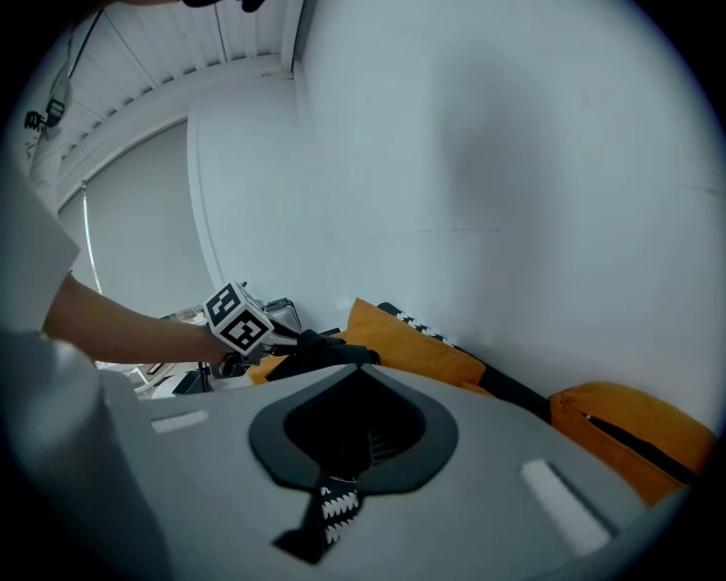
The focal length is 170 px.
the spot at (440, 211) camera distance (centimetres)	35.8
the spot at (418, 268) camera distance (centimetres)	49.8
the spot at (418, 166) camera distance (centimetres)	36.7
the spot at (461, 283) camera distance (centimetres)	36.5
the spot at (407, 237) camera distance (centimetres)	49.8
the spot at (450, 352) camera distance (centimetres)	30.5
